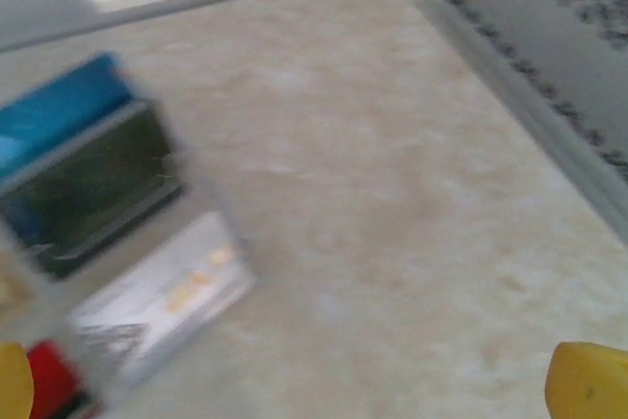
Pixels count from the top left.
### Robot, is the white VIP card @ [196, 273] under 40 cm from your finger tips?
yes

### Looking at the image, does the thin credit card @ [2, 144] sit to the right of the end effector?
no

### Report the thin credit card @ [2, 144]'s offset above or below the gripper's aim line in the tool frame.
down by 2.4 cm

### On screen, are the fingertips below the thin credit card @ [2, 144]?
yes

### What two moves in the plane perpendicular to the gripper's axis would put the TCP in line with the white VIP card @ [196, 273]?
left by 4.8 cm, down by 9.7 cm

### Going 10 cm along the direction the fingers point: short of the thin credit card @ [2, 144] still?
yes

